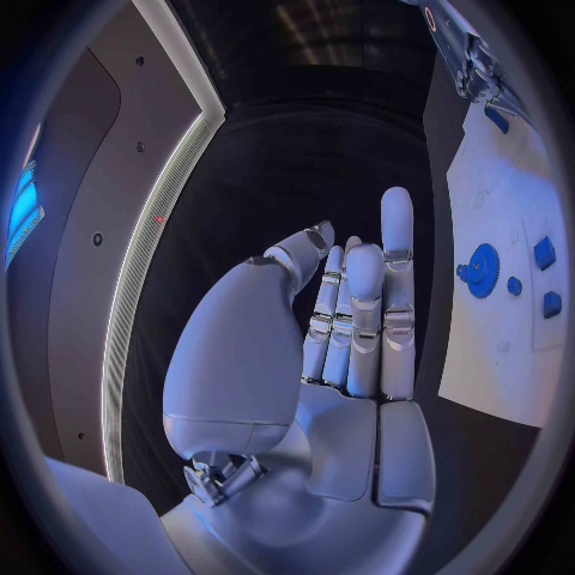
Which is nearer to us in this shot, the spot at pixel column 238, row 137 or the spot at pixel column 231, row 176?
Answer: spot at pixel column 231, row 176
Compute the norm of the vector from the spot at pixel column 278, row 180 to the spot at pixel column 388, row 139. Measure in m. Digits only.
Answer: 0.682
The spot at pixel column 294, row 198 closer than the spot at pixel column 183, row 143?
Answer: yes
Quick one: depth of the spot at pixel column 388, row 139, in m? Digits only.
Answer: 0.671
